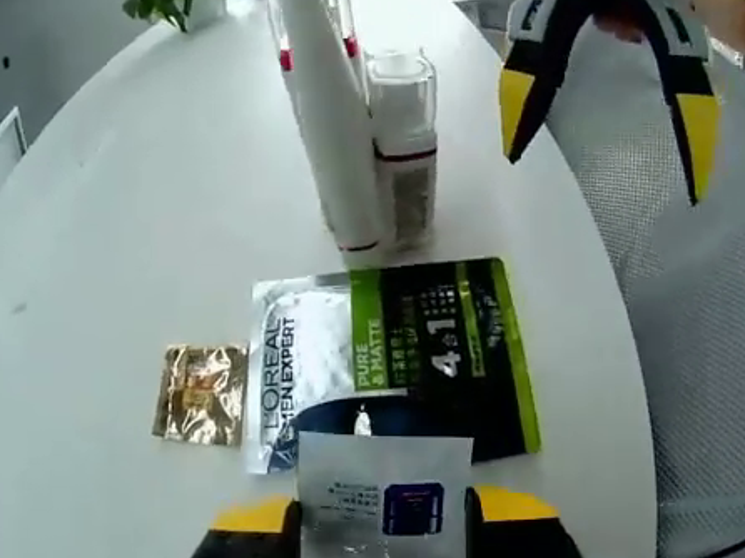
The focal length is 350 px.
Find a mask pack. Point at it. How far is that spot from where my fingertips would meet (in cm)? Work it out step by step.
Where the fingertips would meet: at (374, 467), depth ≈ 12.4 cm
Mask pack: at (398, 360), depth ≈ 19.1 cm
Forward = object depth - fingertip depth = 19.1 - 12.4 = 6.7 cm
Right of the fingertips ≈ 1.2 cm
Down from the fingertips ≈ -3.5 cm
Total distance = sqrt(forward^2 + right^2 + down^2) = sqrt(6.7^2 + 1.2^2 + (-3.5)^2) = 7.7 cm
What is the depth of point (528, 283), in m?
0.206
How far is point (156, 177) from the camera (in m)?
0.288
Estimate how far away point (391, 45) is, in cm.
35.6
